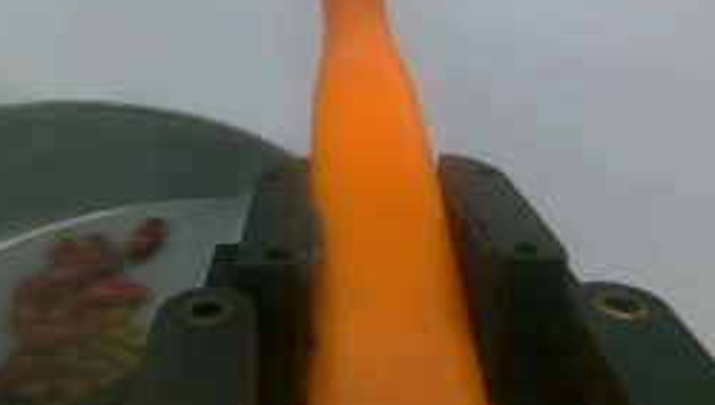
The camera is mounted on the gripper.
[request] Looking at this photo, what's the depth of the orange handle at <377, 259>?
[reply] approx. 89 millimetres
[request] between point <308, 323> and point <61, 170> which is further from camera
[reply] point <61, 170>
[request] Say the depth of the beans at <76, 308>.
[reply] approx. 161 millimetres
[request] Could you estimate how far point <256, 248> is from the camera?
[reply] approx. 79 millimetres
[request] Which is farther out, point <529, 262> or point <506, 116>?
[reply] point <506, 116>
